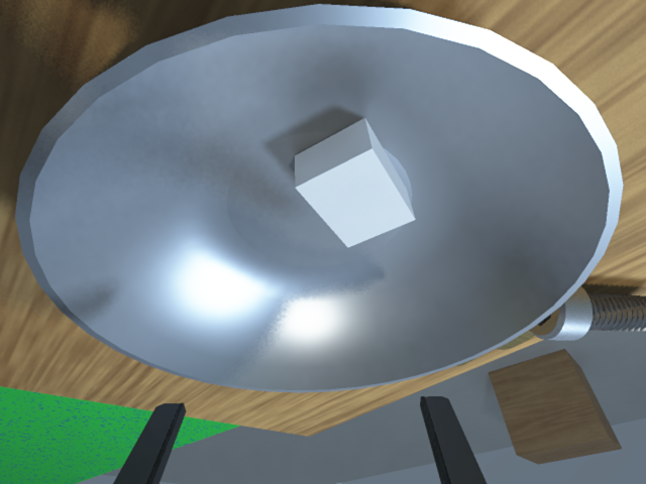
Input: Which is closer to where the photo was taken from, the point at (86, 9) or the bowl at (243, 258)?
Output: the point at (86, 9)
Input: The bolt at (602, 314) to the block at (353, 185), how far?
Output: 0.161 m
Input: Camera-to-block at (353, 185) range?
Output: 0.123 m
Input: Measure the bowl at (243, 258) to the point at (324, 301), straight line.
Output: 0.047 m
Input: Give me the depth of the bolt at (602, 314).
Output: 0.197 m
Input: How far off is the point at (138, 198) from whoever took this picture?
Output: 0.128 m
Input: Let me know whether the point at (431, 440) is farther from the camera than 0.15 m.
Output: no
